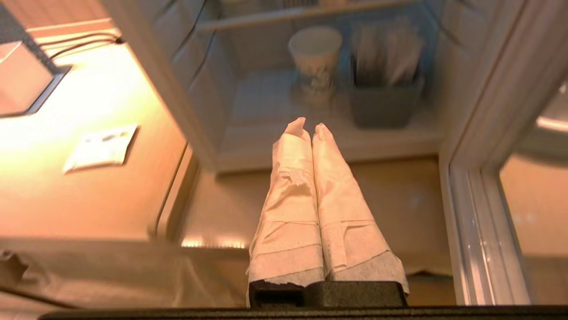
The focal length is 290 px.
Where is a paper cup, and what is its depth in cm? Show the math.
Position in the image: (314, 46)
Edges: (307, 93), (318, 26)
Size in pixels = sqrt((318 - 307)**2 + (93 - 26)**2) = 68 px
True size ~ 9.7 cm
Depth = focal length * true size / size in pixels = 290 * 9.7 / 68 = 41.4 cm
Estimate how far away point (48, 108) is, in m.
0.685
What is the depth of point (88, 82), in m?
0.728
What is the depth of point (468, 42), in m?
0.295
